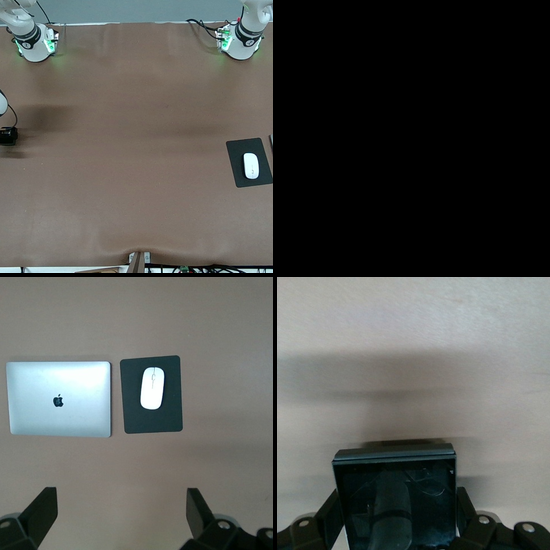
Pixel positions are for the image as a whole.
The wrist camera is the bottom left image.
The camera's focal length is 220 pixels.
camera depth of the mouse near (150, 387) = 59.1 centimetres
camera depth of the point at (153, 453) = 63.2 centimetres
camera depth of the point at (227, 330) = 57.8 centimetres
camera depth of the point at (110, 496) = 65.8 centimetres
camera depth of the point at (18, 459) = 66.6 centimetres
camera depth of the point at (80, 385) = 61.6 centimetres
